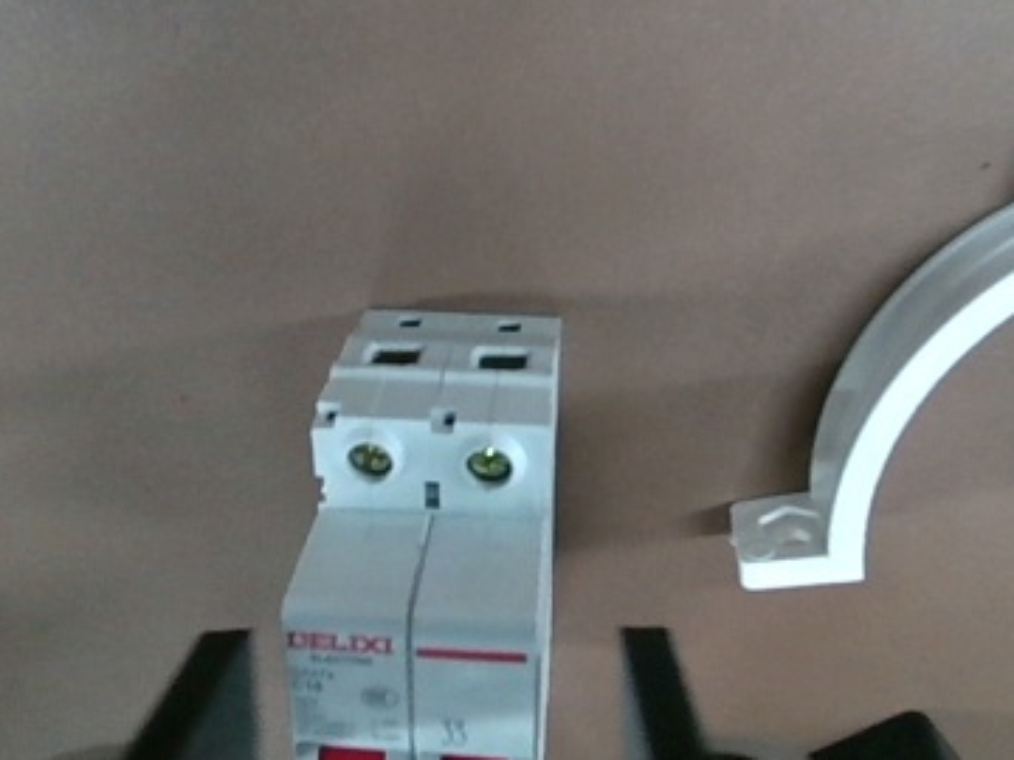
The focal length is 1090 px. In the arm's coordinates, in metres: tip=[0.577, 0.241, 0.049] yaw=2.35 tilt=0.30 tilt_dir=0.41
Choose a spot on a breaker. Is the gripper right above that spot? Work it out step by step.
Breaker: at (415, 615)
Where the gripper would land: (433, 679)
Gap right in the image ~ 0.000 m
Gap up in the image ~ 0.021 m
Image right, in the arm's axes = (cos(yaw), sin(yaw)) = (cos(2.35), sin(2.35)) = (-0.703, 0.711)
Image up, in the arm's axes = (-sin(yaw), cos(yaw)) = (-0.711, -0.703)
Move = gap right * image right + gap up * image up = 0.000 * (-0.703, 0.711) + 0.021 * (-0.711, -0.703) = (-0.015, -0.015) m
Target = tip + move = (0.577, 0.241) + (-0.015, -0.015) = (0.562, 0.226) m
Distance to move = sqrt((-0.015)**2 + (-0.015)**2) = 0.021 m
Lined up (within 0.02 m)? 0.021 >= 0.02, so no
